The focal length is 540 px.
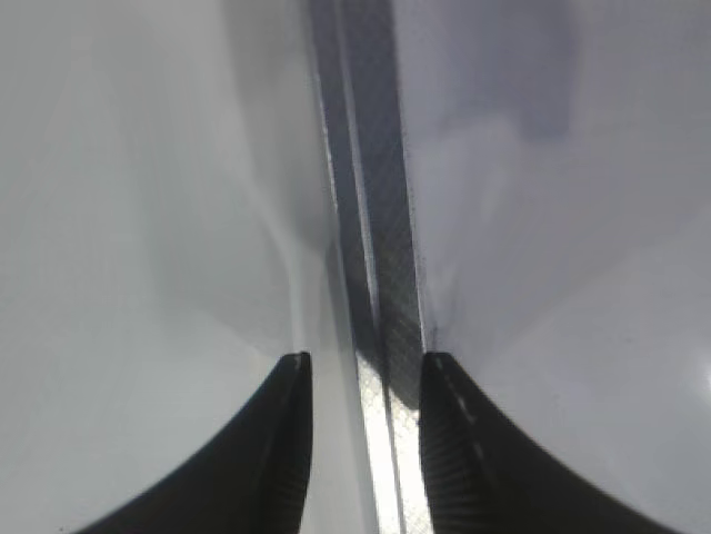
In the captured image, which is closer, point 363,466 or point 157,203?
point 157,203

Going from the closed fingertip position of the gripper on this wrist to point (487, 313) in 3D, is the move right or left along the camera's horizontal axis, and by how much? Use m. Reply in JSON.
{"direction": "right", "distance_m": 0.031}

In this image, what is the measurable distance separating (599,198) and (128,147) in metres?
0.111

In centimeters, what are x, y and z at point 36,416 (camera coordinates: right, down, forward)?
(-7.9, 4.2, 13.7)

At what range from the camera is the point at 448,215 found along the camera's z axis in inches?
5.17

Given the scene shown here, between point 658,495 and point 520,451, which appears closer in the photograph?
point 520,451

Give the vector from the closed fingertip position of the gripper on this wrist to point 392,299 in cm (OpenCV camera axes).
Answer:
(0.7, -1.9, 1.4)

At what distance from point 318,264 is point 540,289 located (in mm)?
57

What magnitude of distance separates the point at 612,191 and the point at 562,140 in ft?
0.061

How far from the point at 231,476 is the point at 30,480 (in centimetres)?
10.0

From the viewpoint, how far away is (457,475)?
8.4 cm

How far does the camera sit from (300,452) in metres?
0.102

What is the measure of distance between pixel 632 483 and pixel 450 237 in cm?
9.3

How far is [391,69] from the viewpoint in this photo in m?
0.121

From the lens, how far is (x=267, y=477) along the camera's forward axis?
7.3 centimetres

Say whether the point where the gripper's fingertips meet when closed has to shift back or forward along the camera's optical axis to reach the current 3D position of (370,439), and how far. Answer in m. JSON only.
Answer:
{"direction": "forward", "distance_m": 0.026}

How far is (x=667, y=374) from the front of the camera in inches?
5.87

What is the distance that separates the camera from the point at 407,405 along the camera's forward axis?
0.143m

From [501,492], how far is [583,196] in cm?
8.6

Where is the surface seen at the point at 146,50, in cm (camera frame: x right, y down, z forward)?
(-4.5, -4.2, 11.7)

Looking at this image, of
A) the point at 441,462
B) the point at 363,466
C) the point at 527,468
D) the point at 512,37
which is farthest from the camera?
the point at 363,466

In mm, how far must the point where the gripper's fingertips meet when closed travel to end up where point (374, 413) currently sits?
26

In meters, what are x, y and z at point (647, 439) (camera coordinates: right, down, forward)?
(0.081, 0.054, 0.154)

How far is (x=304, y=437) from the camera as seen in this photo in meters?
0.106

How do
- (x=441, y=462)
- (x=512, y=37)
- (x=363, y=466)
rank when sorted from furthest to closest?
(x=363, y=466)
(x=512, y=37)
(x=441, y=462)

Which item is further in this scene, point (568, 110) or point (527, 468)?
point (568, 110)

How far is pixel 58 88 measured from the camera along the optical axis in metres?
0.118
